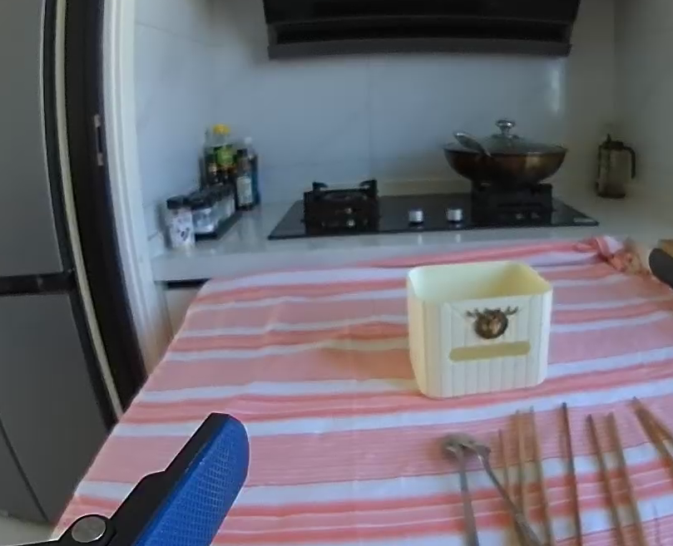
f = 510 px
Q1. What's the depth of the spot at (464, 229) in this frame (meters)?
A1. 1.09 meters

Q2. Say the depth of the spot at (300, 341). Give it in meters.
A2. 0.76 meters

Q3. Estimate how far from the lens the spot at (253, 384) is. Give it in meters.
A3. 0.65 meters

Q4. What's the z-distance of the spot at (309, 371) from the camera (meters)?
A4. 0.67 meters

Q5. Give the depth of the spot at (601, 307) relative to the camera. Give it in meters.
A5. 0.77 meters

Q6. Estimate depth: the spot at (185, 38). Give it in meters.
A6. 1.22 meters

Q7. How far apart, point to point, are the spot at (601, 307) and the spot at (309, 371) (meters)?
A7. 0.49 meters

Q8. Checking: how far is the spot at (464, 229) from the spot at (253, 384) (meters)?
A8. 0.63 meters

